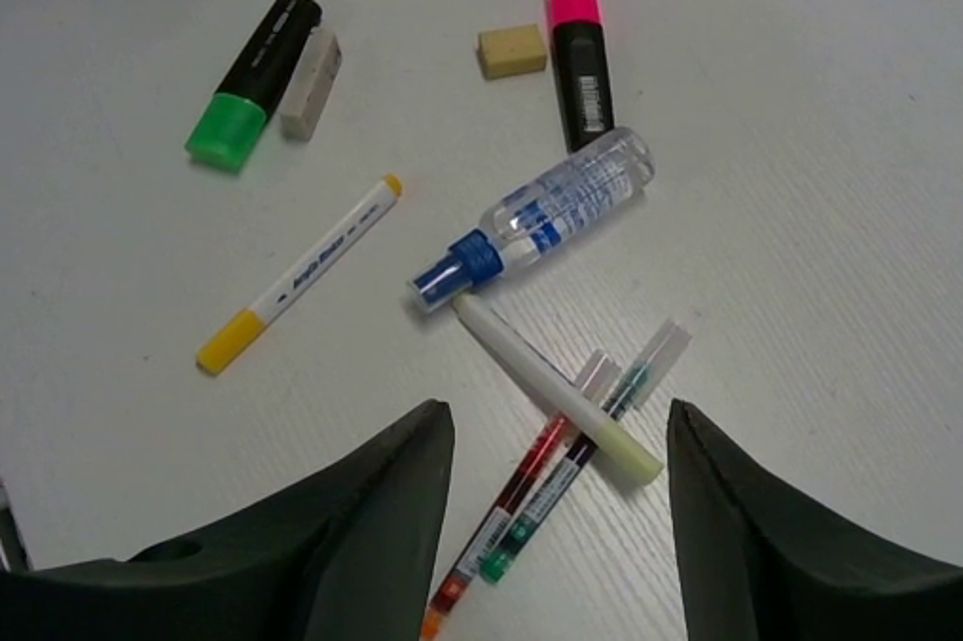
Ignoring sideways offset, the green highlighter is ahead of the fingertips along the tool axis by 8.9 in.
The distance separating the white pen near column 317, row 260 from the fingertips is 9.1 in.
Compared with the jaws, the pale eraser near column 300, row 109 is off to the left.
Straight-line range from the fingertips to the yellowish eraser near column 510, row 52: 11.6 in.
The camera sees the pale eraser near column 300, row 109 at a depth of 14.0 in.
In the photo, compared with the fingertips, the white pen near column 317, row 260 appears higher.
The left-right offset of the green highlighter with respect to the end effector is 6.4 in to the left.
